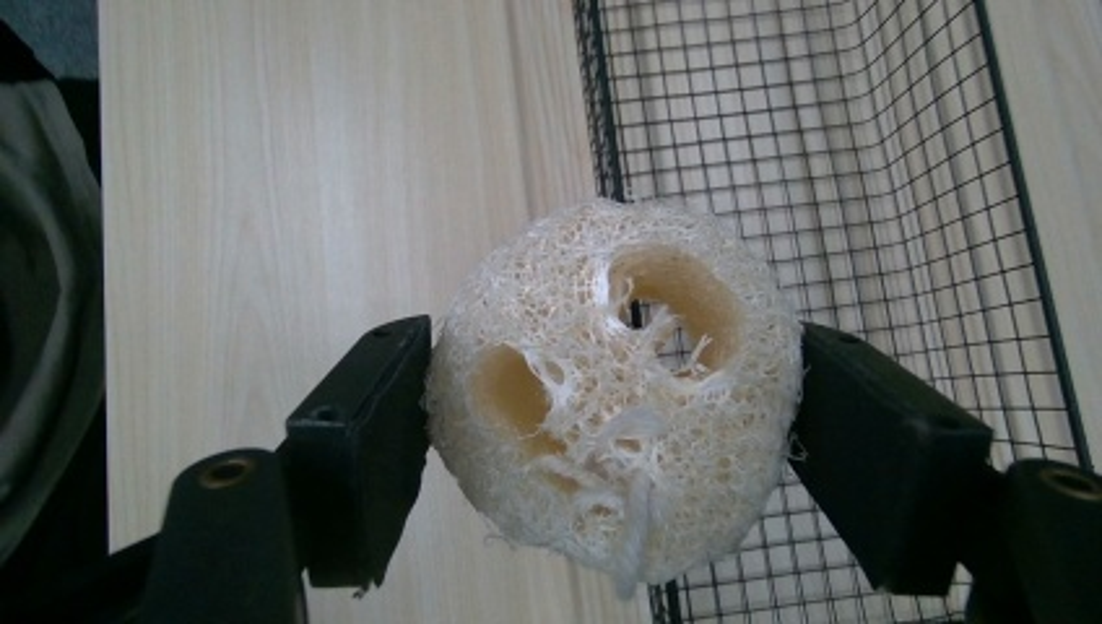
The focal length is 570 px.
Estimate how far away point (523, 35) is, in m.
0.293
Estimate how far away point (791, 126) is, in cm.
28.6
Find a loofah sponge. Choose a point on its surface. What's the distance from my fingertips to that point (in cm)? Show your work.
Where the fingertips would meet: pixel (594, 344), depth ≈ 11.2 cm
Loofah sponge: pixel (614, 451), depth ≈ 7.8 cm
Ahead = object depth − fingertip depth = 7.8 − 11.2 = -3.4 cm
Right of the fingertips ≈ 0.0 cm
Down from the fingertips ≈ 1.3 cm
Straight-line distance = √(ahead² + right² + down²) = √((-3.4)² + 0.0² + 1.3²) = 3.6 cm
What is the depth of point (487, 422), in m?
0.083
